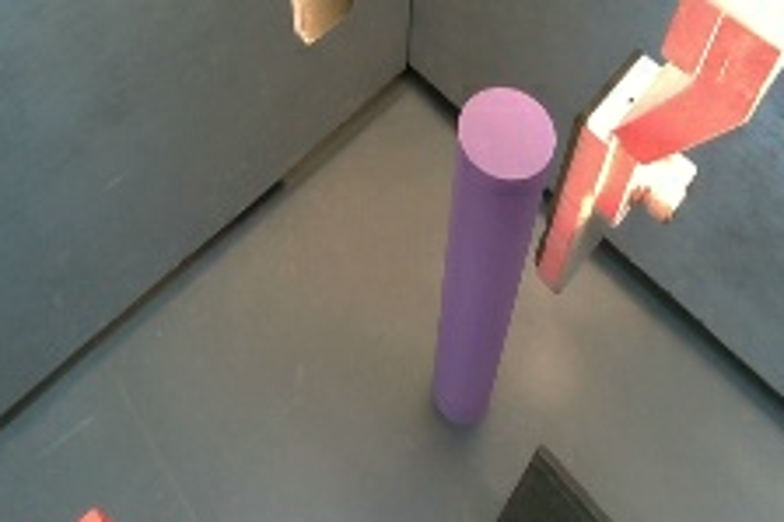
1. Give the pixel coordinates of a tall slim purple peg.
(488, 268)
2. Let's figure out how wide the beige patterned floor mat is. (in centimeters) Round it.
No beige patterned floor mat in view, so I can't say.
